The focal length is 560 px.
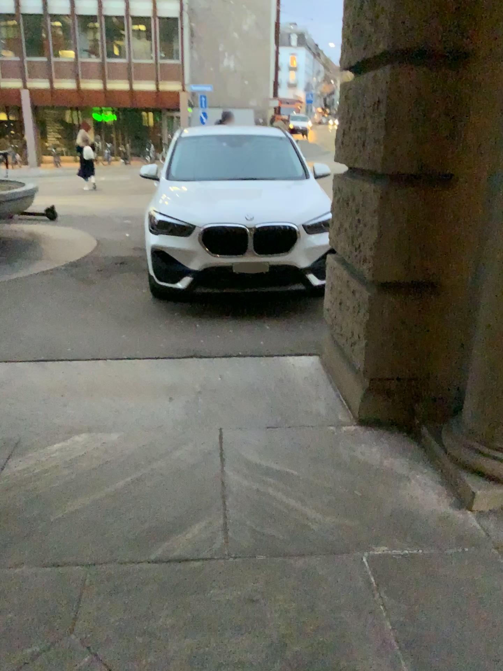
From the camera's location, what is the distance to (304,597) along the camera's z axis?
1842mm

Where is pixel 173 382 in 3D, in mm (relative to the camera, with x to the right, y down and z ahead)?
(-487, 342, 3502)

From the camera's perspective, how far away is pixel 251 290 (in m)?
4.97

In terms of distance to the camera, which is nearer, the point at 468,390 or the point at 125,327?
the point at 468,390

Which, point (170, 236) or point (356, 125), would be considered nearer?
point (356, 125)

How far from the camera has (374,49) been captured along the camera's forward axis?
101 inches

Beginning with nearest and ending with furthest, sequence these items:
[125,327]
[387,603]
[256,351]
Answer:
[387,603], [256,351], [125,327]

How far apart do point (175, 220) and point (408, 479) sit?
308 centimetres

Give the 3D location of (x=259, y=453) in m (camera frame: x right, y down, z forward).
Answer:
(0.04, 0.60, 2.69)

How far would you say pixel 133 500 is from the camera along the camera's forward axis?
7.61ft

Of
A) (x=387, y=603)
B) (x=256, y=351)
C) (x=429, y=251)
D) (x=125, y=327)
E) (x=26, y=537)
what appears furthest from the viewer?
(x=125, y=327)

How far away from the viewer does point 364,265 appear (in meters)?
2.81

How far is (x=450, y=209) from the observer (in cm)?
263

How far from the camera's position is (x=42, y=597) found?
1.83 metres

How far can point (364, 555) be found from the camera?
79.9 inches

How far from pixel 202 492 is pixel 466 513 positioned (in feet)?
3.58

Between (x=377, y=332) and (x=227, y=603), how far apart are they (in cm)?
150

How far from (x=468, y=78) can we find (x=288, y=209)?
241 cm

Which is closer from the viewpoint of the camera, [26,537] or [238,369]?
[26,537]

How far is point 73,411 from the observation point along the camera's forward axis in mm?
3094

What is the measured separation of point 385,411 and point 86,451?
154 cm

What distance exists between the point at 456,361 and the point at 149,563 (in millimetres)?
1781

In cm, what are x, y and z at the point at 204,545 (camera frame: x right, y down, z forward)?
(-17, 80, 207)
